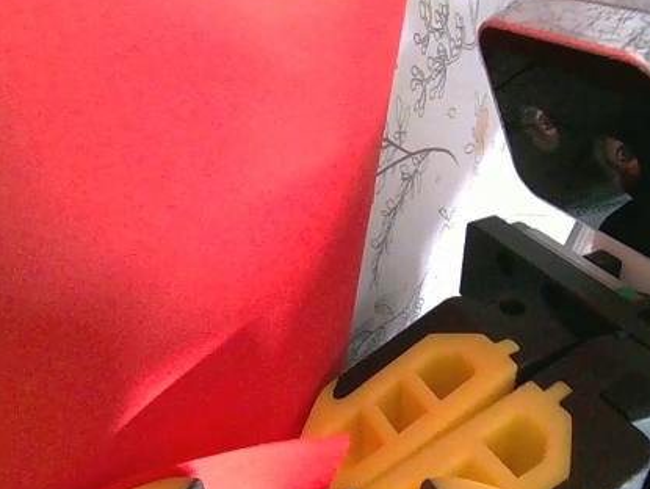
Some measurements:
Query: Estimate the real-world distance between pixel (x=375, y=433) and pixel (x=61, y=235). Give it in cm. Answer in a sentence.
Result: In the real scene, pixel (x=375, y=433) and pixel (x=61, y=235) are separated by 7.6 cm, point to point.
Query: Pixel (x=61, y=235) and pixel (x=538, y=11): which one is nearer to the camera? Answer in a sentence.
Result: Between pixel (x=61, y=235) and pixel (x=538, y=11), the one more in the foreground is pixel (x=61, y=235).
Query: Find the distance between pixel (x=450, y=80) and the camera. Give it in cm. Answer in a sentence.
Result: Pixel (x=450, y=80) is at a depth of 17.8 cm.
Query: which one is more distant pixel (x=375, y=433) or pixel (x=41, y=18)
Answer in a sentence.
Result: Comparing pixel (x=41, y=18) and pixel (x=375, y=433), the more distant object is pixel (x=375, y=433).
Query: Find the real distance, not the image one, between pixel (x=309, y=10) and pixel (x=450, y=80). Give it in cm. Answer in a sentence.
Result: The vector from pixel (x=309, y=10) to pixel (x=450, y=80) has a length of 8.0 cm.
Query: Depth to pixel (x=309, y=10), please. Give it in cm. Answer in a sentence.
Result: Pixel (x=309, y=10) has a depth from the camera of 10.7 cm.
